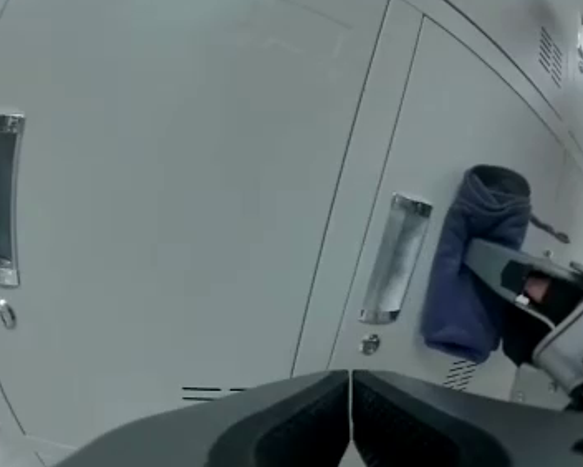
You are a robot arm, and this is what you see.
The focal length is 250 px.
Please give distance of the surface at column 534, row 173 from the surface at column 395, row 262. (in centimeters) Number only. 21.5
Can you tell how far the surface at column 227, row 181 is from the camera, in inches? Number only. 5.7
